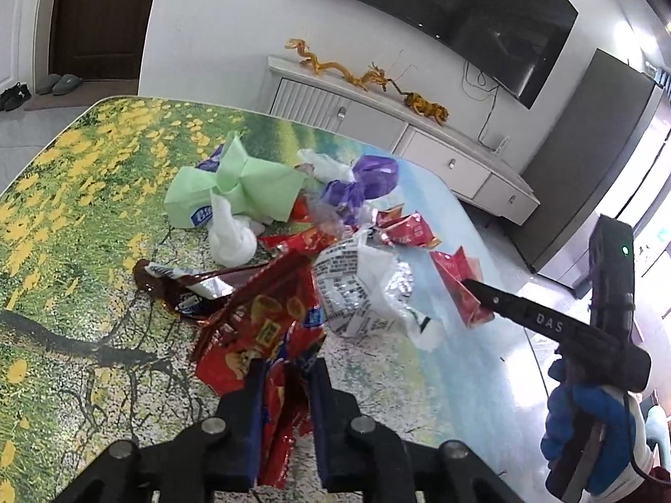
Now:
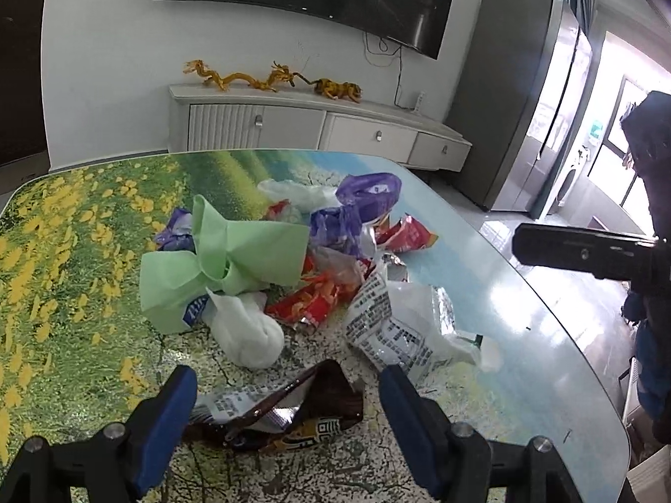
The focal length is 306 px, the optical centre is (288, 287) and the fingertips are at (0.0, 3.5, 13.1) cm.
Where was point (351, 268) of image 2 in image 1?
[333, 222]
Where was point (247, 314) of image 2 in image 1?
[231, 219]
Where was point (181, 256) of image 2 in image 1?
[207, 174]
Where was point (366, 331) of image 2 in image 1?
[326, 273]
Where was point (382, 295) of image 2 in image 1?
[352, 251]
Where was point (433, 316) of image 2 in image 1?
[383, 277]
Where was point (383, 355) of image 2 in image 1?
[332, 297]
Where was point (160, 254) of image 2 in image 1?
[193, 169]
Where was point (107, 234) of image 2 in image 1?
[163, 151]
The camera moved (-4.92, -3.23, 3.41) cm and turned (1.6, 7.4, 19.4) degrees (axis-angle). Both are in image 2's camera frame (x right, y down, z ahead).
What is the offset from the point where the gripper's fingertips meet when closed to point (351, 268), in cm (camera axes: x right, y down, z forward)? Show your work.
In image 1: (333, 222)
Lens distortion: small
With the camera's turn undone = (333, 222) rotated by (-1.6, -7.4, -19.4) degrees = (271, 227)
Shift in x = 271 - 351 = -80 px
Pixels from centre = 271 - 288 = -17 px
Depth = (focal length · move right - pixels from centre · move ahead) / shift = (306 · (-4.92) - (-17) · 3.41) / (-80) = (-1505.52 - (-57.97)) / (-80) = -1447.55 / (-80) = 18.1 cm
Right of the camera = (x - centre x) · depth / focal length = (351 - 288) · 18.1 / 306 = 3.7 cm
Down from the camera = (y - centre y) · depth / focal length = (268 - 287) · 18.1 / 306 = -1.1 cm
From the fingertips = (right, down, depth) - fingertips = (3.7, -1.1, 18.1) - (0.0, 3.5, 13.1) = (3.7, -4.6, 5.0) cm
Between the fingers? no
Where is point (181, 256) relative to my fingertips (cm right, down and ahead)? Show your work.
In image 1: (207, 174)
Lens distortion: too large to triangulate
Depth ≈ 17.5 cm
Right of the camera ≈ -6.4 cm
Down from the camera ≈ -1.9 cm
From the fingertips = (right, down, depth) - fingertips = (-6.4, -1.9, 17.5) - (0.0, 3.5, 13.1) = (-6.4, -5.4, 4.4) cm
Between the fingers? no
